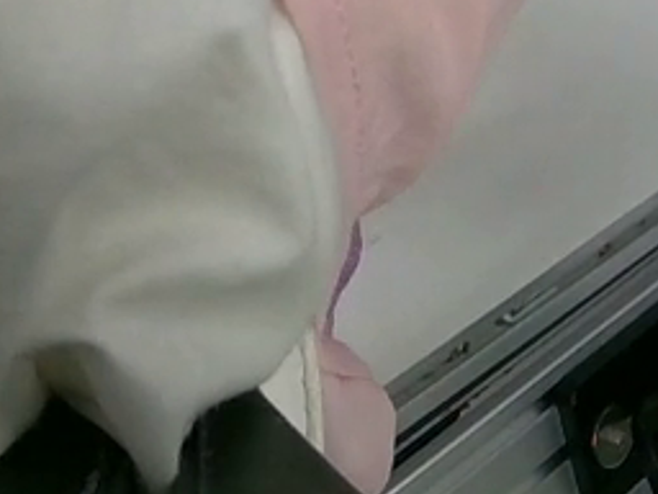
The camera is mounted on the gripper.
camera to pixel (543, 178) longer than camera to pixel (19, 212)? Answer: yes
Report the depth value at pixel (597, 448). Answer: roughly 481 mm
Report the depth value at pixel (584, 328). Answer: roughly 479 mm
